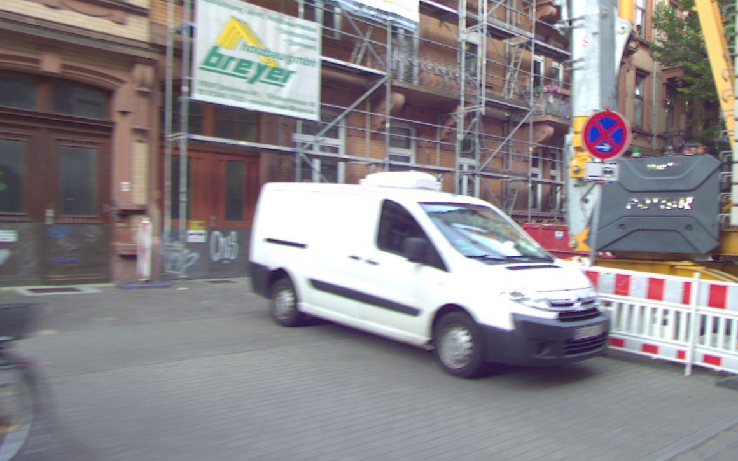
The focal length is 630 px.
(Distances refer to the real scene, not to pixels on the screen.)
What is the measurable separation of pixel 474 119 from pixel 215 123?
26.6 ft

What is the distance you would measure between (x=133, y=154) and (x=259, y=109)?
2530 millimetres

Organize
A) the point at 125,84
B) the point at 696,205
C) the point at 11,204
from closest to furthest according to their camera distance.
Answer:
the point at 696,205 < the point at 11,204 < the point at 125,84

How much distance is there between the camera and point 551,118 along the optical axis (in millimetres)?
19216

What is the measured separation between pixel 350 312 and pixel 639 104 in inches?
901

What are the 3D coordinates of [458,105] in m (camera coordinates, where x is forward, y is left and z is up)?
(16.78, -2.40, 3.22)

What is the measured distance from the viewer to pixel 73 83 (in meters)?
11.8

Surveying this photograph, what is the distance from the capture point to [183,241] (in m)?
11.7

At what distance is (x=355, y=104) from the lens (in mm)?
15684

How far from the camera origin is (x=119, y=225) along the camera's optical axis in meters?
11.9

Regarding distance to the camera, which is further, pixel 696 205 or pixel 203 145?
pixel 203 145

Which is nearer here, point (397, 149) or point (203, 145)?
point (203, 145)

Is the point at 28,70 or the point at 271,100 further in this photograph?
the point at 271,100

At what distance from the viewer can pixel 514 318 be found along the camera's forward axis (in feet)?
19.3

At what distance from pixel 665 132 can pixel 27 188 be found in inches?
949

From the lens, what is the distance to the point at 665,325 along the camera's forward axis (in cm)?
988

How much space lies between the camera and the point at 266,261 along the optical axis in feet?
29.5

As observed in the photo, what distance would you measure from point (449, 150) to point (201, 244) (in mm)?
7695

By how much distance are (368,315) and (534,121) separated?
14019 millimetres

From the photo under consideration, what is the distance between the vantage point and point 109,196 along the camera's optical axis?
12.1 m

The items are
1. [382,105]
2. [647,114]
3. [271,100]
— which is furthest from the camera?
[647,114]

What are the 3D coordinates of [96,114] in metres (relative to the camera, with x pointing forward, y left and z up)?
(13.17, 5.56, 2.29)

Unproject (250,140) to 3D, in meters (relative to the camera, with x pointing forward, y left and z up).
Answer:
(14.12, 2.61, 1.92)
